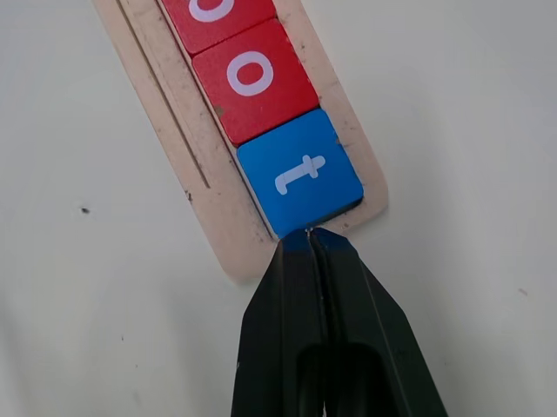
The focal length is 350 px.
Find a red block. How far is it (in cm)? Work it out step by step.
Pixel: (256, 82)
Edges: (233, 37), (277, 125)
Size in pixels = √((277 - 233)² + (125 - 37)²) = 98 px
True size ≈ 3.3 cm
Depth = focal length · true size / size in pixels = 350 · 3.3 / 98 = 11.8 cm
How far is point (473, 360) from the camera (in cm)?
12.1
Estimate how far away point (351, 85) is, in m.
0.127
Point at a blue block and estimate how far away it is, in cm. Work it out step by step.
Pixel: (298, 169)
Edges: (278, 128), (324, 221)
Size in pixels = √((324 - 278)² + (221 - 128)²) = 104 px
True size ≈ 3.3 cm
Depth = focal length · true size / size in pixels = 350 · 3.3 / 104 = 11.1 cm
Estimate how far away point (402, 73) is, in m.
0.128
